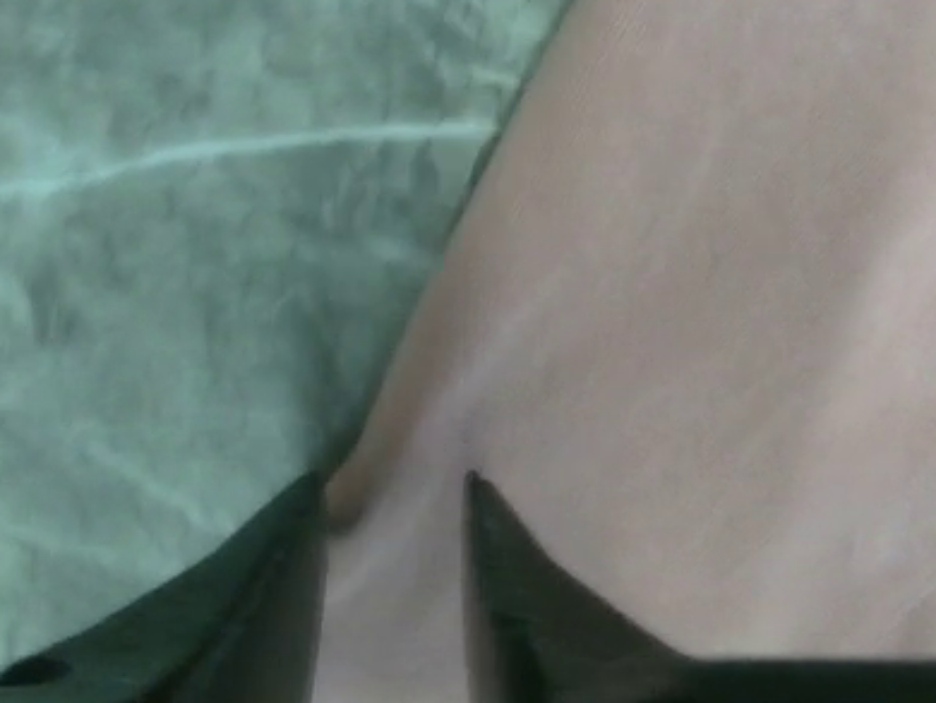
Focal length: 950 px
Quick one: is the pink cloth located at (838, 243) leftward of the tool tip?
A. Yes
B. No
B
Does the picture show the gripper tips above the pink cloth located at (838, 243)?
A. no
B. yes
A
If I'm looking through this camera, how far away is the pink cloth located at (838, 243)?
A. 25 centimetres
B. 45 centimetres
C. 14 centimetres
C
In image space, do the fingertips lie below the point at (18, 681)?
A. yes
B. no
B
